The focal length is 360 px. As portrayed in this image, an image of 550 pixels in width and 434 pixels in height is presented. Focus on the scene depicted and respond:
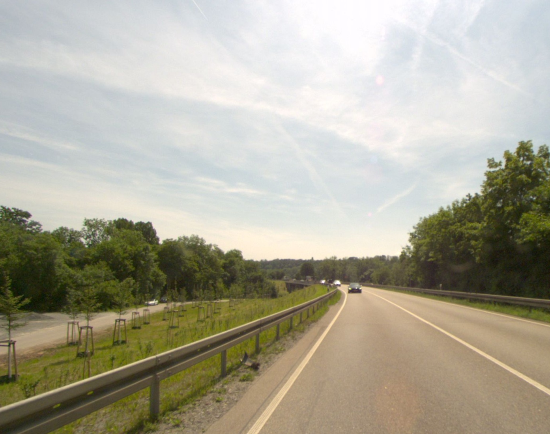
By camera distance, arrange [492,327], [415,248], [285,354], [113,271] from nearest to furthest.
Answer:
[285,354]
[492,327]
[415,248]
[113,271]

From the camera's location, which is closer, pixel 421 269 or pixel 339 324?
pixel 339 324

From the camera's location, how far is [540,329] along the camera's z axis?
9461 millimetres

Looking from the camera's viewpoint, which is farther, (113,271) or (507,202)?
(113,271)

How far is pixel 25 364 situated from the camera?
24.9m

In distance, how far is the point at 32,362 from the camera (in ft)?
76.2

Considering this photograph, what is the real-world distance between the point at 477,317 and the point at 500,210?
11381 millimetres

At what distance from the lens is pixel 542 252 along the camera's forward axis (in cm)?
1760

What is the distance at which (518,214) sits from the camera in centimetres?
1977

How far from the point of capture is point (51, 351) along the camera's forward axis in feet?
96.6

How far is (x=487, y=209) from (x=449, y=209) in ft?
54.0

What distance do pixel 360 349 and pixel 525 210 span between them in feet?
58.1

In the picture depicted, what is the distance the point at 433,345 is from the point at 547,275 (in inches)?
579

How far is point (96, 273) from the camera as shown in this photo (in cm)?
7239

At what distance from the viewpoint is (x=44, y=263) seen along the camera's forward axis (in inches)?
2731

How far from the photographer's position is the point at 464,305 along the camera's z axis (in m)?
19.5

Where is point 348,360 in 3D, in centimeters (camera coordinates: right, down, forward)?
(158, 302, 717)

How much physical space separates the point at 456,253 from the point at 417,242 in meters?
18.6

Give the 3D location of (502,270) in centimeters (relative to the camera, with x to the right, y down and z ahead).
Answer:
(1560, 338, 2164)

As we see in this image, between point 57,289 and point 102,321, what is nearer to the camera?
point 102,321

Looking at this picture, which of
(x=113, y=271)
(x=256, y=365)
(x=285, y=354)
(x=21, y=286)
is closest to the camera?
(x=256, y=365)

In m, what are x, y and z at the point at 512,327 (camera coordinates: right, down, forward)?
(7.98, 3.58, 10.21)

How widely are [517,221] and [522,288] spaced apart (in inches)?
165
